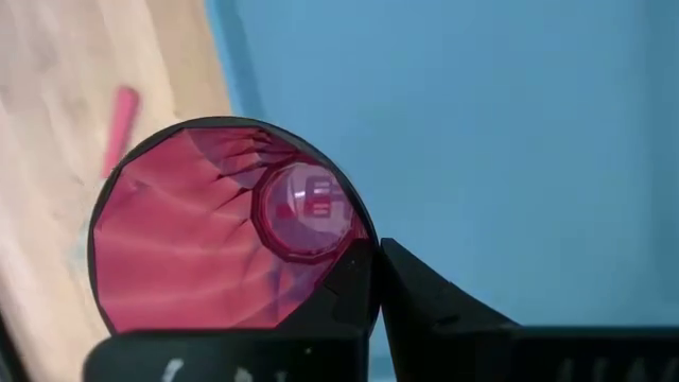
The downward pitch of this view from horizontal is 75°.
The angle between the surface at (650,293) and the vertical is 83°.
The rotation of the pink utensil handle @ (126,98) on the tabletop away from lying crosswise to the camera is 69°.
